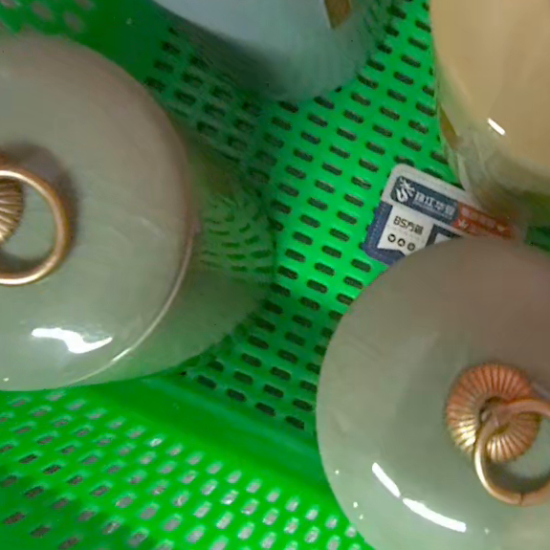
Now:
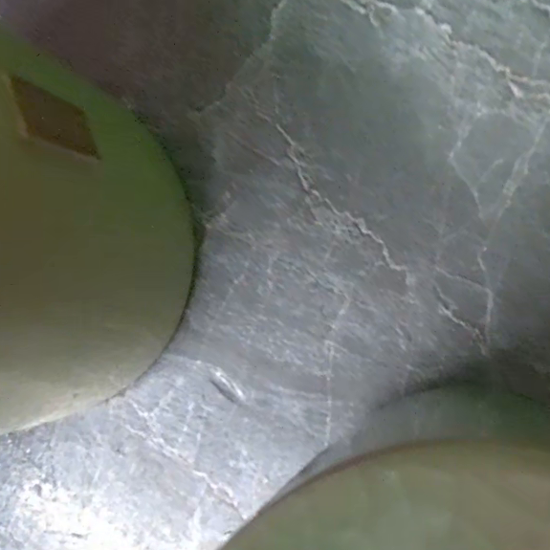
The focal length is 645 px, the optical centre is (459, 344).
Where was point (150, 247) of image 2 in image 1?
out of view
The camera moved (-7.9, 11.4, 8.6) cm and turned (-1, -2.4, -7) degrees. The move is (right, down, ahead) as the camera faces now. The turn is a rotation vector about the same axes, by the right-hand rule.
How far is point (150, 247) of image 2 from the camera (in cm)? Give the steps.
Same point in image 1: out of view, so can't triangulate
Depth by eye ~ 13.7 cm
